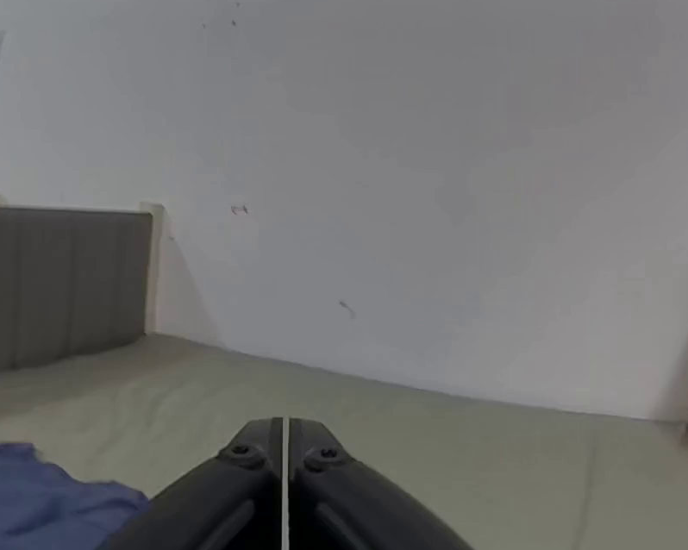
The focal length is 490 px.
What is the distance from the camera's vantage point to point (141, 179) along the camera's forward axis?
4.577 feet

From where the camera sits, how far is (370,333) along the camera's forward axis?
122.9 cm

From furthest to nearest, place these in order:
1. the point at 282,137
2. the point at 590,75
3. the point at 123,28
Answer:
the point at 123,28
the point at 282,137
the point at 590,75

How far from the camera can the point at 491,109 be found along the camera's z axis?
1.095 metres

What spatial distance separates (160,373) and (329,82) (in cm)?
83.4

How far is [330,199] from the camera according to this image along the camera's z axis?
123.0cm

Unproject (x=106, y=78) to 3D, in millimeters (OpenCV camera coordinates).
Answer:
(-787, -649, 1414)

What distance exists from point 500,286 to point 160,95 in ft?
3.649

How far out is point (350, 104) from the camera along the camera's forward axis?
1.193 metres

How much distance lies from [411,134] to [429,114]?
66 millimetres

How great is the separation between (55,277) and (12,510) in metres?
0.682

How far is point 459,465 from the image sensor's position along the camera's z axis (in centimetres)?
79.2

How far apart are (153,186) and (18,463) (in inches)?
39.63

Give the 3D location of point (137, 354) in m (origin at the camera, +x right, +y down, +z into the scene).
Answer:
(-0.518, 0.212, 1.165)

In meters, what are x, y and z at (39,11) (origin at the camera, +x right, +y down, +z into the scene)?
(-1.205, -1.041, 1.505)

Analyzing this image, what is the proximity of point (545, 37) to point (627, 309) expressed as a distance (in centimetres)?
67.2

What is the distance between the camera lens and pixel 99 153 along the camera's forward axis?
1.440 m

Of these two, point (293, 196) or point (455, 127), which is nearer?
point (455, 127)

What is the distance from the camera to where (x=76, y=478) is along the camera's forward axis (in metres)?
0.572

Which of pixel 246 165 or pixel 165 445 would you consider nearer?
pixel 165 445

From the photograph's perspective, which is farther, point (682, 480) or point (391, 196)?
point (391, 196)

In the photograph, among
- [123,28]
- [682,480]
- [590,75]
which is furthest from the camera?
[123,28]

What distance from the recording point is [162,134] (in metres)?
1.359
